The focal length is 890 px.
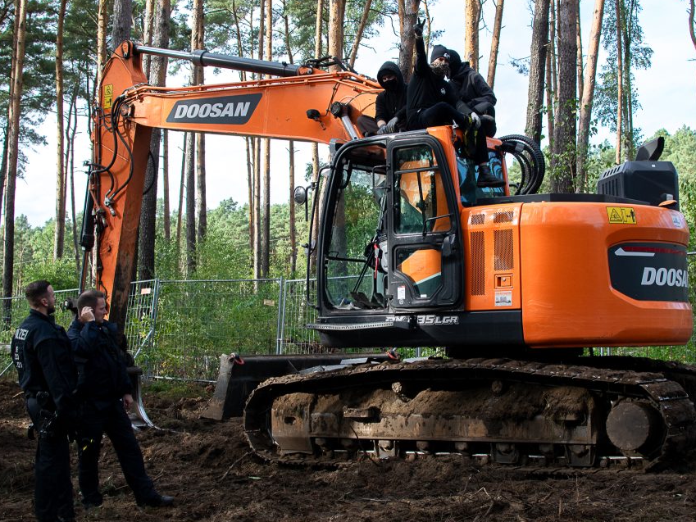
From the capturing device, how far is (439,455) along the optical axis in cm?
722

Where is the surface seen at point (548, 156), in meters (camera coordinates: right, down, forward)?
(3.21, -1.67, 14.22)

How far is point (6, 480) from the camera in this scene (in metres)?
7.32

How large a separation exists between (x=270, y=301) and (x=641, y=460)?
759cm

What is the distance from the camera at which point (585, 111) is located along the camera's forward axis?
20.9 meters

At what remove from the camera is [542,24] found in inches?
564

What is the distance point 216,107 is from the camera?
358 inches

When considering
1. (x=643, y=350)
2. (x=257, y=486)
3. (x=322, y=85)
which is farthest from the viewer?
(x=643, y=350)

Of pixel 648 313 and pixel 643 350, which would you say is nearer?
pixel 648 313

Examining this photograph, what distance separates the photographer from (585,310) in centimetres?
641

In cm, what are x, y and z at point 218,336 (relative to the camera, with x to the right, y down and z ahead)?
(-195, 114, 1354)

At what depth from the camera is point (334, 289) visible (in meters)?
7.49

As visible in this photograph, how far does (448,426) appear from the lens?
713 centimetres

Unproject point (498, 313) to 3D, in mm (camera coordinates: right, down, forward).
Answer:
(1114, 390, 6616)

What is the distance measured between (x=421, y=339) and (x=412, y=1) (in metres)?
13.3

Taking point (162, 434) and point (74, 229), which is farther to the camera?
point (74, 229)

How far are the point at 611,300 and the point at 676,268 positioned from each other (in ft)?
2.76

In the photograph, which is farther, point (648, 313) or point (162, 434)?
point (162, 434)

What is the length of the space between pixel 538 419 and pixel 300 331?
252 inches

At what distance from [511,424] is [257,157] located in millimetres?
29968

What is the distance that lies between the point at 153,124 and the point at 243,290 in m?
4.47

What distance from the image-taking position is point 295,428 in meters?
7.95

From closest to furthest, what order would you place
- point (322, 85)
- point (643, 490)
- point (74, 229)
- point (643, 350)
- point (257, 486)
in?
point (643, 490), point (257, 486), point (322, 85), point (643, 350), point (74, 229)
